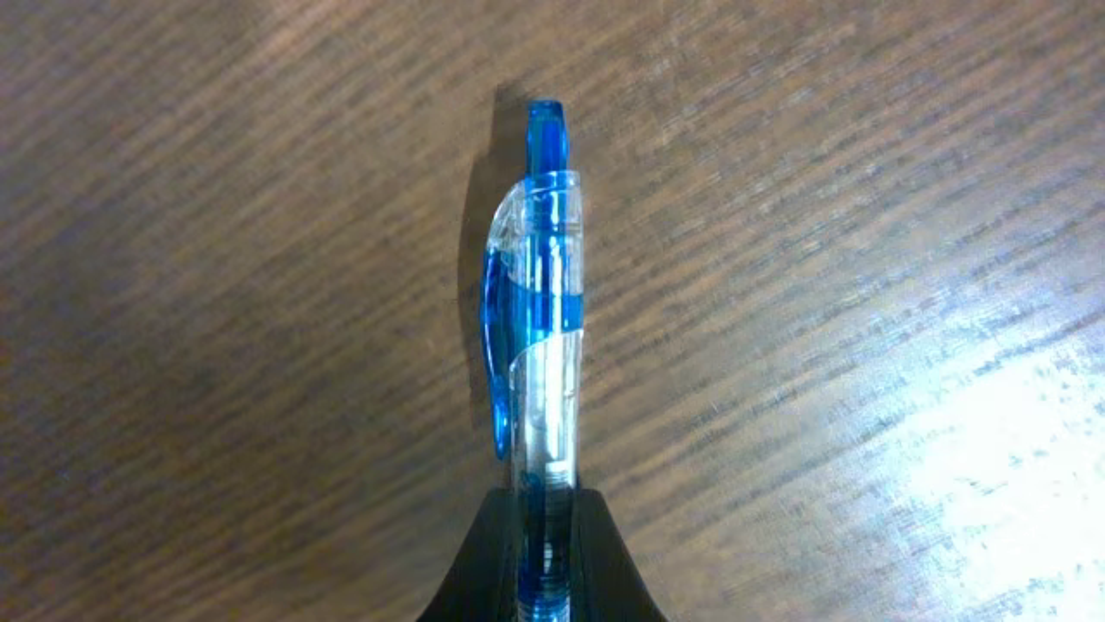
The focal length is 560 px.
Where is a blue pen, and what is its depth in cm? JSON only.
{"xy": [530, 304], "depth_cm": 8.5}
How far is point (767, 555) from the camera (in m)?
0.098
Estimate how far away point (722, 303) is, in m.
0.091
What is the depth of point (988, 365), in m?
0.090
